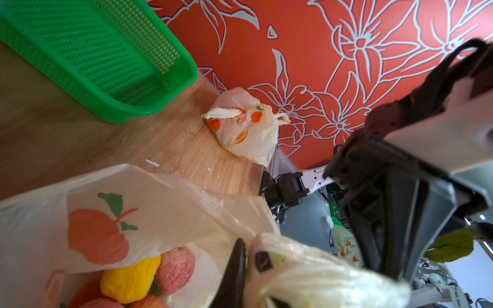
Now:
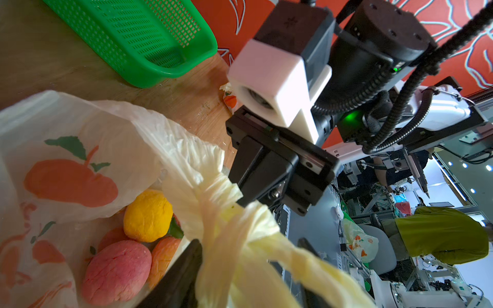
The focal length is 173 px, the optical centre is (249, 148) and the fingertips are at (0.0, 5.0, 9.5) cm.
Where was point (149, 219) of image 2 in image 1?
[130, 282]
